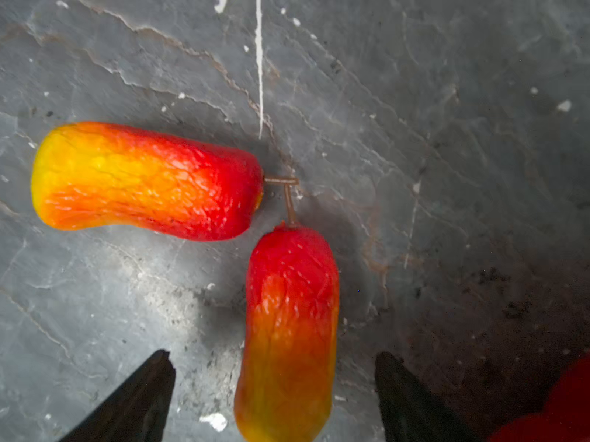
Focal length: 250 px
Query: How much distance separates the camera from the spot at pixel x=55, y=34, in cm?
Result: 10.0 centimeters
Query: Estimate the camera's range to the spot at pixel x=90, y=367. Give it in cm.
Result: 11.0 centimeters
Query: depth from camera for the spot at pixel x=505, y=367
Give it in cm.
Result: 12.9 centimeters
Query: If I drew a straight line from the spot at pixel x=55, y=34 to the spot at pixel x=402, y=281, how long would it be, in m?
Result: 0.188 meters
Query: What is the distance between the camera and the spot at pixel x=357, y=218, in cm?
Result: 11.7 centimeters
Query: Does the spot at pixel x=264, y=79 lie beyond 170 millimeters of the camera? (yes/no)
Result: no
